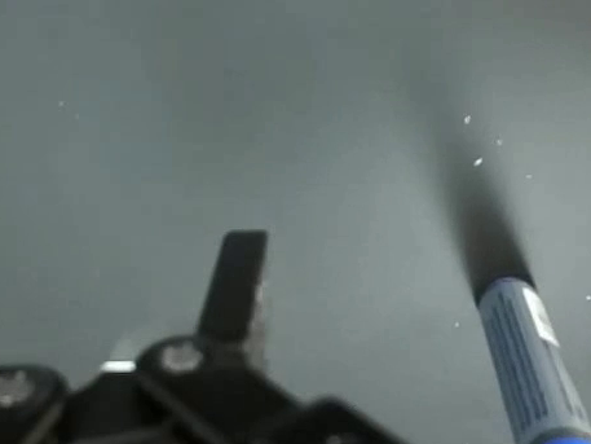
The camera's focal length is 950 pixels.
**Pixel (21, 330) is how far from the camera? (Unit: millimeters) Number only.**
307

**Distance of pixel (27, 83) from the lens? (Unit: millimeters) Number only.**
281

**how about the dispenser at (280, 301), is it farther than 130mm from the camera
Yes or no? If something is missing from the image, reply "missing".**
missing

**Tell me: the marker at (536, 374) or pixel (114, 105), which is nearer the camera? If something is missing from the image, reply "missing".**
marker at (536, 374)

